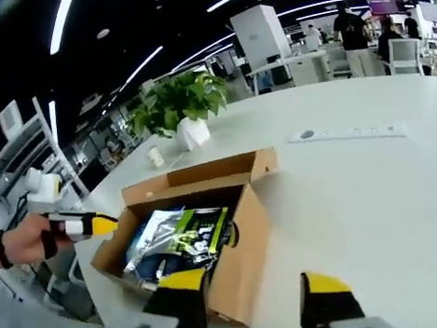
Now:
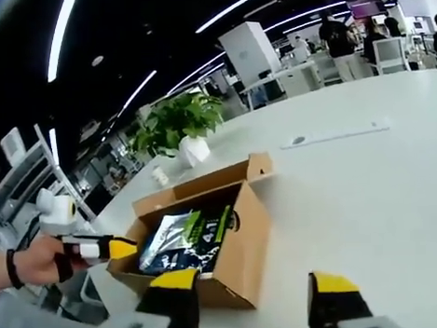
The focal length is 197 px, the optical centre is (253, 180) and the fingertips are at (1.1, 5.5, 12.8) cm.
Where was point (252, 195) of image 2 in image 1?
[253, 197]
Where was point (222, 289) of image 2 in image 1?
[215, 314]
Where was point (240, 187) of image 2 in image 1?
[242, 190]
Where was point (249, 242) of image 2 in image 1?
[247, 254]
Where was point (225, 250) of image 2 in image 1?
[219, 269]
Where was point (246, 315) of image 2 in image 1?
out of view
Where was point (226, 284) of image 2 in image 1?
[220, 310]
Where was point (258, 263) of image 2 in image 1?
[255, 276]
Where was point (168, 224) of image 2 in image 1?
[158, 221]
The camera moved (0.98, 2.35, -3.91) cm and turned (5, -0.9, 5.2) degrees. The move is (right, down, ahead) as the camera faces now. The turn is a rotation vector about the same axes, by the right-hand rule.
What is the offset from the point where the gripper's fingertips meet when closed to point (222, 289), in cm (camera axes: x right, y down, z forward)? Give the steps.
Match in image 1: (215, 314)
Lens distortion: too large to triangulate
Depth ≈ 17.3 cm
Right of the camera ≈ -3.1 cm
Down from the camera ≈ 10.9 cm
From the fingertips = (right, down, depth) - fingertips = (-3.1, 10.9, 17.3) - (1.1, 5.5, 12.8) = (-4.2, 5.4, 4.5) cm
Between the fingers? no
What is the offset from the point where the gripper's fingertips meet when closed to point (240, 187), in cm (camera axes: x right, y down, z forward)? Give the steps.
Match in image 1: (242, 190)
Lens distortion: small
Without the rotation = (242, 190) rotated by (-5, 0.9, -5.2) degrees = (247, 208)
Disparity in y = 208 - 187 = 21 px
Pixels from centre = 208 - 180 = 28 px
Depth = (focal length · move down - pixels from centre · move ahead) / disparity = (197 · 2.35 - 28 · (-3.91)) / 21 = (462.95 - (-109.48)) / 21 = 572.43 / 21 = 27.3 cm
Right of the camera = (x - centre x) · depth / focal length = (240 - 253) · 27.3 / 197 = -1.8 cm
Down from the camera = (y - centre y) · depth / focal length = (187 - 180) · 27.3 / 197 = 1.0 cm
From the fingertips = (right, down, depth) - fingertips = (-1.8, 1.0, 27.3) - (1.1, 5.5, 12.8) = (-2.9, -4.5, 14.5) cm
Between the fingers? no
